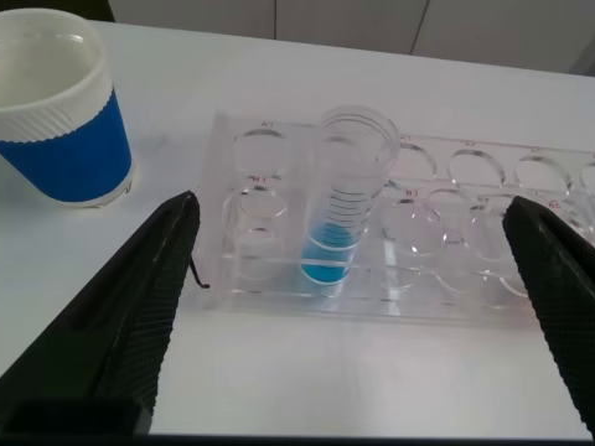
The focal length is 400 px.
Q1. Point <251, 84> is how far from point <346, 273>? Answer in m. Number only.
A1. 0.190

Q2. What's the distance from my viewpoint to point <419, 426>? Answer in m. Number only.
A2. 0.200

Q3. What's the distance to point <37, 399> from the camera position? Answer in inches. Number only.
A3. 2.5

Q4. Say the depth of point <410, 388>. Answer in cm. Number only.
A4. 20.9

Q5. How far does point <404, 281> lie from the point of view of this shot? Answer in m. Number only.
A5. 0.230

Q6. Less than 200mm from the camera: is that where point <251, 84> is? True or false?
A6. false

